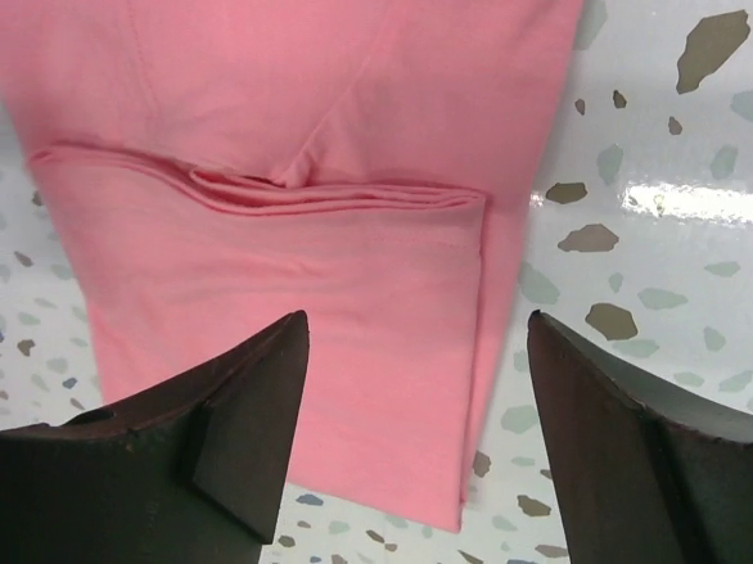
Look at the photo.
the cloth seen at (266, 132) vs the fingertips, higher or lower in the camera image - higher
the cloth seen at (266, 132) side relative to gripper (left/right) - left
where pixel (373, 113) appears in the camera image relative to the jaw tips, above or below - above
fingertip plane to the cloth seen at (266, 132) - 7 centimetres
